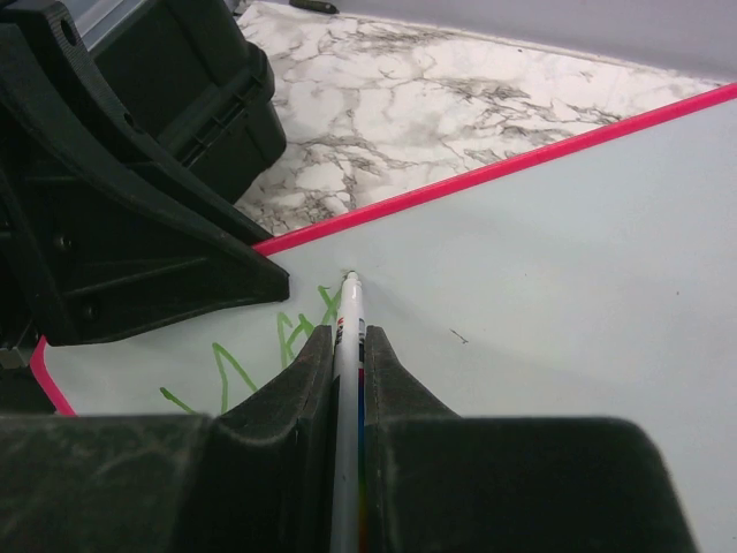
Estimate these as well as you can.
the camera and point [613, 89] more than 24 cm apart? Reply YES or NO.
YES

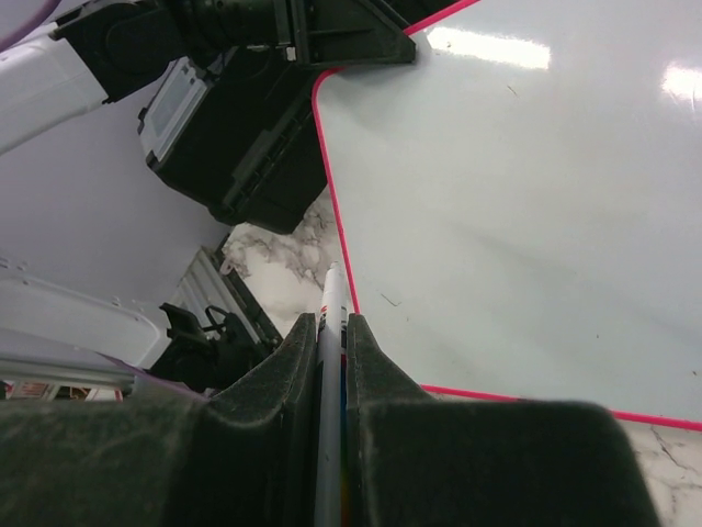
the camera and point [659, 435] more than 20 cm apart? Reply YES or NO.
YES

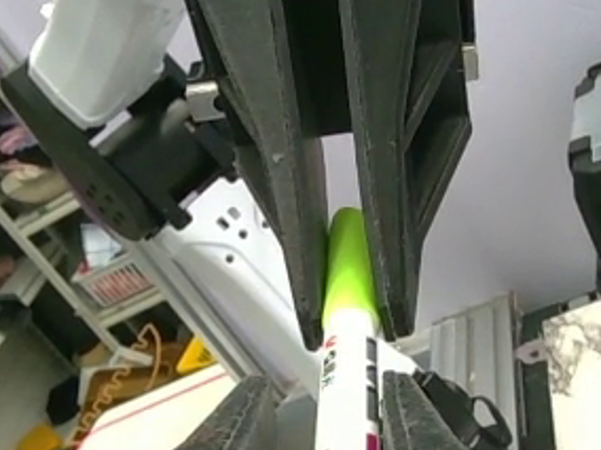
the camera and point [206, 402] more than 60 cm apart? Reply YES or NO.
YES

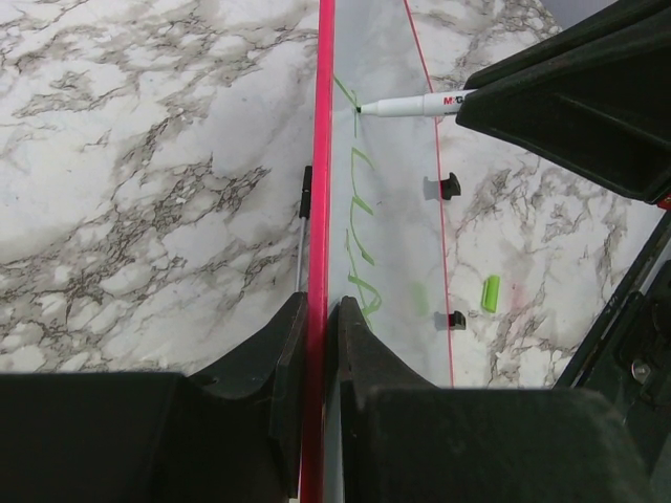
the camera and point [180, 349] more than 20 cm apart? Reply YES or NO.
YES

